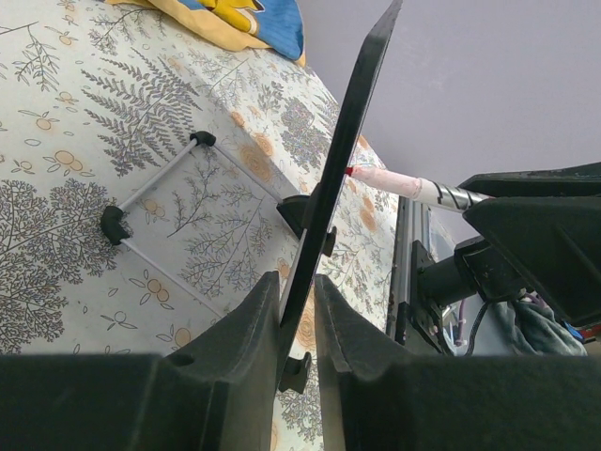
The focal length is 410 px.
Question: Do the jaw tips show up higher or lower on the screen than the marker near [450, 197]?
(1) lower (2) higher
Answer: (1) lower

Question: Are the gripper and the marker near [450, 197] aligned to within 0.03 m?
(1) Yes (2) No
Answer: (2) No

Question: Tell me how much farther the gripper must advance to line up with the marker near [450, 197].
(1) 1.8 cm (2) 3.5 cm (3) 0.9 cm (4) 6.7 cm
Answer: (2) 3.5 cm

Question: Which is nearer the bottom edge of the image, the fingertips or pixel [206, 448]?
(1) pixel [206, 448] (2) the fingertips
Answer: (1) pixel [206, 448]

